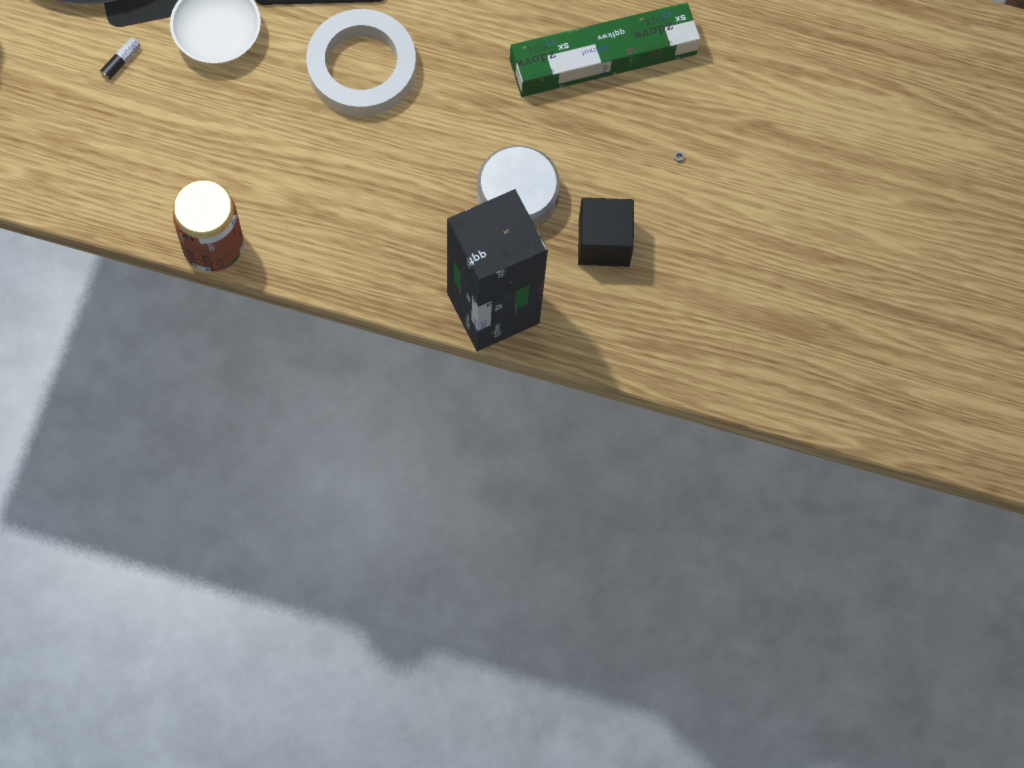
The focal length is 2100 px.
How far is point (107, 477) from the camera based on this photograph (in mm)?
2702

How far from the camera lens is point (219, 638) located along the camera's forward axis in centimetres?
263.8

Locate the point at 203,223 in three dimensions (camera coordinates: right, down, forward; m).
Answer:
(-0.301, -0.157, 2.053)

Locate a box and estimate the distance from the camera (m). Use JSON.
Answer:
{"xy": [604, 49], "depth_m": 2.197}

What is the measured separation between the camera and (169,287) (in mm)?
2789

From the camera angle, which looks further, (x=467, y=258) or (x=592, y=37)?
(x=592, y=37)

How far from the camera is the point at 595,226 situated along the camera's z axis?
2113 millimetres

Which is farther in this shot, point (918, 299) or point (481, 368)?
point (481, 368)

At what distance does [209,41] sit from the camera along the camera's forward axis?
7.293ft

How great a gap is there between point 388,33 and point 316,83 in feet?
0.311

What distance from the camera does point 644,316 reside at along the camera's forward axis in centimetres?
214.0

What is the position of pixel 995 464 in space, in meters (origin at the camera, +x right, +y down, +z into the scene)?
(0.482, 0.080, 2.099)

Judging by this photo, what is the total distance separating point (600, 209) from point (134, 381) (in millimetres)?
871

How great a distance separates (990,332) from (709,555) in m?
0.653

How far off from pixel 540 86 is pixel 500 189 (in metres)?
0.135

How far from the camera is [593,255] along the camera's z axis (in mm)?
2130

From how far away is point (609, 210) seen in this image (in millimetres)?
2119

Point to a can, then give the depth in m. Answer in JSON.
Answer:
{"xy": [522, 176], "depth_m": 2.149}
